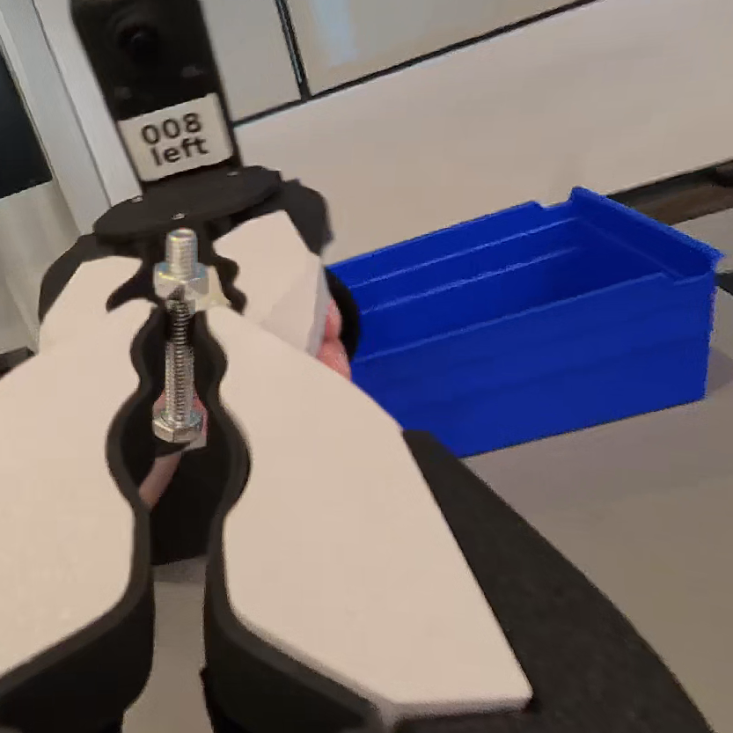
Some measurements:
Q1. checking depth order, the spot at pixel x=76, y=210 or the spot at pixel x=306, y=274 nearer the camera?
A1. the spot at pixel x=306, y=274

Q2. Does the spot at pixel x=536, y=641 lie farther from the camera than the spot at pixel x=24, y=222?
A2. nope

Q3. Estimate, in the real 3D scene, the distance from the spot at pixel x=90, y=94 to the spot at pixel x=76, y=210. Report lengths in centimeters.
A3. about 54.4 centimetres

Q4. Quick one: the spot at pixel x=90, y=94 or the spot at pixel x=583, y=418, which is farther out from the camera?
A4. the spot at pixel x=90, y=94

